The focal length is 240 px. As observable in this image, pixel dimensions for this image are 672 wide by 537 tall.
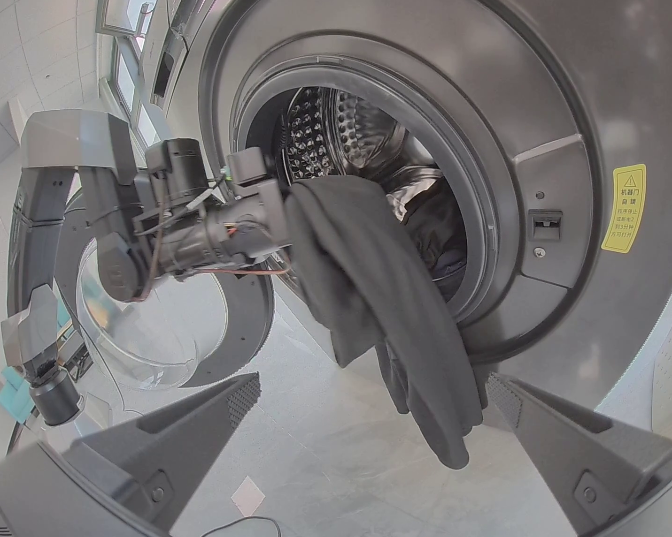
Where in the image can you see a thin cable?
[279, 535]

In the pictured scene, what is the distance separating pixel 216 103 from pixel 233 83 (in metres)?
0.051

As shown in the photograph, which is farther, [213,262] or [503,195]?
[213,262]

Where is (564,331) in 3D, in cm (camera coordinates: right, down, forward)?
(18.5, 5.6, 14.5)

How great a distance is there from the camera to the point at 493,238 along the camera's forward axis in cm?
14.8

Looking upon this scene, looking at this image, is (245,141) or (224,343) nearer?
(245,141)

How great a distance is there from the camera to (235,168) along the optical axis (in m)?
0.171

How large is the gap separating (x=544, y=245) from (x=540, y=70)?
0.106 metres

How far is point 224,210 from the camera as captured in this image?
18.5 cm

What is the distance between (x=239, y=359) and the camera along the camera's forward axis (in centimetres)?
47.0

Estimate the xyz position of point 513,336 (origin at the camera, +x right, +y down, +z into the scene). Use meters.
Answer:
(0.167, 0.068, 0.193)

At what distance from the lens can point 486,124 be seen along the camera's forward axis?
105 millimetres

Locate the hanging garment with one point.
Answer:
(387, 289)

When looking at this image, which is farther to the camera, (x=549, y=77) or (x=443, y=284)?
(x=443, y=284)

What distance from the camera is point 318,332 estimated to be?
0.575 metres

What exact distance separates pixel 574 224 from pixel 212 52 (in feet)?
1.115

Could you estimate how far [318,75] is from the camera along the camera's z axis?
5.68 inches

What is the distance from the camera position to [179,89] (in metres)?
0.257

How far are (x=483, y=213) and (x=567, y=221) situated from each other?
5.5cm
